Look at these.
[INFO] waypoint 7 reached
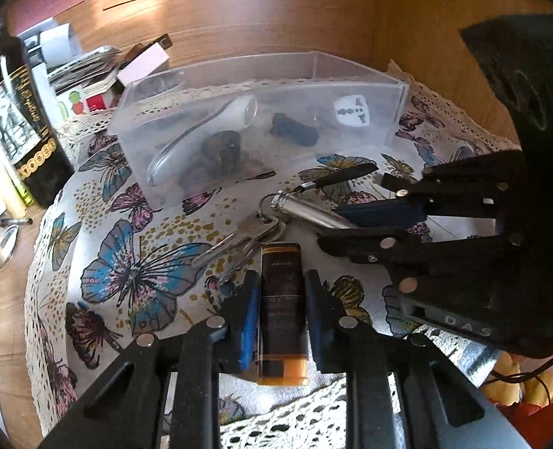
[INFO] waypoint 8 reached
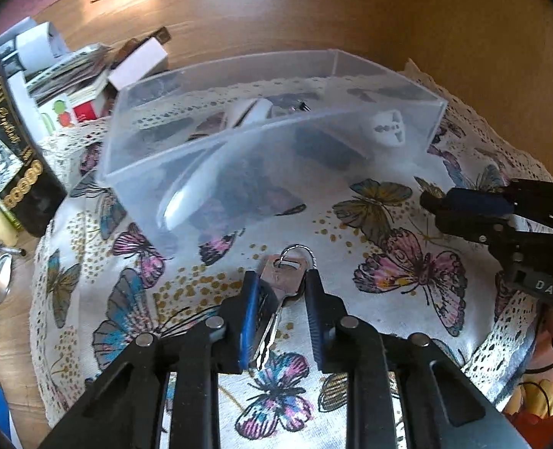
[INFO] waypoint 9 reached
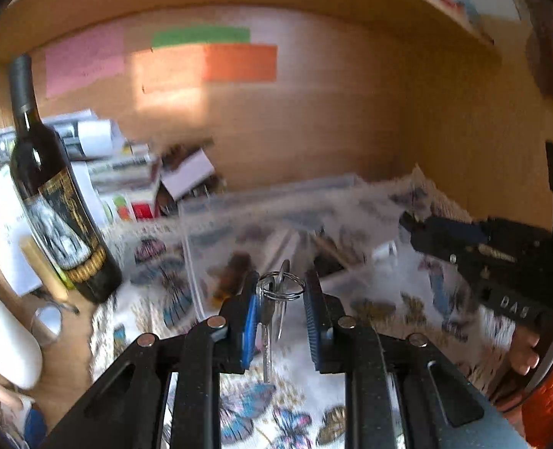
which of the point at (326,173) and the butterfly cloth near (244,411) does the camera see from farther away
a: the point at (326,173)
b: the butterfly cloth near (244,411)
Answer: a
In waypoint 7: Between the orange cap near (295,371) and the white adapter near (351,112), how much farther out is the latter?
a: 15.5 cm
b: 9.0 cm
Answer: b
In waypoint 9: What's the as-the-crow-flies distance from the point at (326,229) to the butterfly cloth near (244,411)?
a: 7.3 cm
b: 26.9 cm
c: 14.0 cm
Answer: b
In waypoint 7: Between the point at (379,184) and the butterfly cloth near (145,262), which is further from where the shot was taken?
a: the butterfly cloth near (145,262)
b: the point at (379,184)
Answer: b
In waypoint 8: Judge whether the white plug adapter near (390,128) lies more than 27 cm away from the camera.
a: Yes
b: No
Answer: b
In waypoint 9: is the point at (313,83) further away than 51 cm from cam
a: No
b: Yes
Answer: a
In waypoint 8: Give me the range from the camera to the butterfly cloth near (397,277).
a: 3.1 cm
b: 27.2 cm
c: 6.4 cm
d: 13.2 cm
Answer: d
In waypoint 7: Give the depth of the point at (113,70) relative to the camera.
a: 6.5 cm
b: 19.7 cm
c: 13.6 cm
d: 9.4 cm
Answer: b
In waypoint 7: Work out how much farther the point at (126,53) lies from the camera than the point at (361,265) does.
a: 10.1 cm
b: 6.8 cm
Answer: a
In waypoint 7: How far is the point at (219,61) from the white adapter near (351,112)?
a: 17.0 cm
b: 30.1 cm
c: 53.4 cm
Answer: a
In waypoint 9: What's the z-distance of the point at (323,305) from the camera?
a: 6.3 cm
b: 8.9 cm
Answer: b
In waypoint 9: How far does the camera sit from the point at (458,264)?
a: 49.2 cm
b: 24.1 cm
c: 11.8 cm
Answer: c
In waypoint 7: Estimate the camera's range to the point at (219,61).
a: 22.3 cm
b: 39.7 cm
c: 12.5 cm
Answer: a
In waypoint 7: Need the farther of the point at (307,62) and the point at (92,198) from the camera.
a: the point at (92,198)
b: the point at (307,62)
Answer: b
